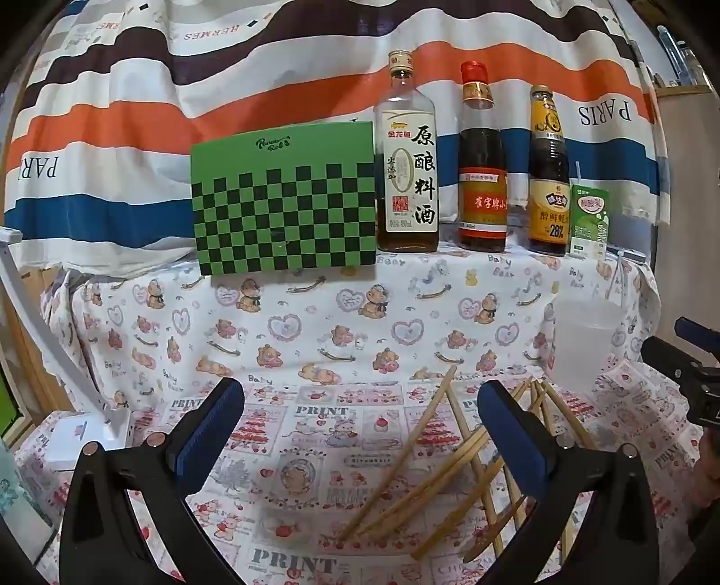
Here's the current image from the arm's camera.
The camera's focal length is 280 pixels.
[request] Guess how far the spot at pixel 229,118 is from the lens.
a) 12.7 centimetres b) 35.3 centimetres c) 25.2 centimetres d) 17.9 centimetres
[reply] c
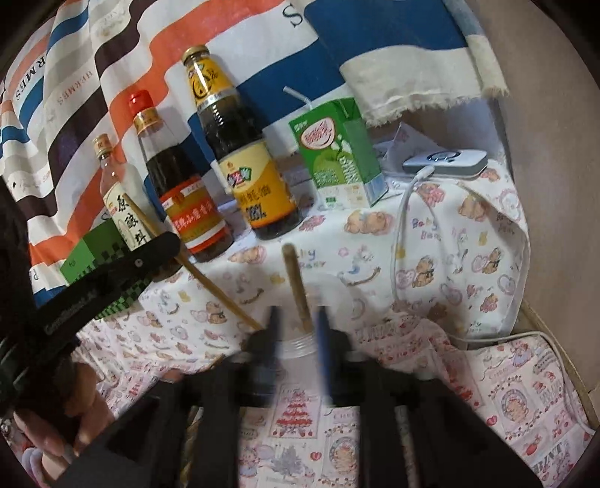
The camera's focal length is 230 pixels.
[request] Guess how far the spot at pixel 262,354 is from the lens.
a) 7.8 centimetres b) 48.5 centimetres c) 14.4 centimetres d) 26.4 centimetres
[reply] a
